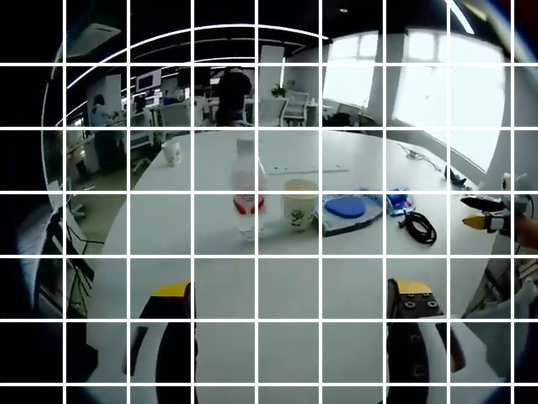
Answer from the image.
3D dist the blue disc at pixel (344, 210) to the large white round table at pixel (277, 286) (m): 0.232
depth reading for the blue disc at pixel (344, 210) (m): 0.388
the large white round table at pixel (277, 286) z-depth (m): 0.246
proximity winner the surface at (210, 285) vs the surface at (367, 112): surface at (210, 285)
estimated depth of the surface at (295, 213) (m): 0.313
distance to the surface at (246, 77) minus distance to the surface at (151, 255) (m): 1.738
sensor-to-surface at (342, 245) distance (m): 0.322
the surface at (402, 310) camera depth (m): 0.063
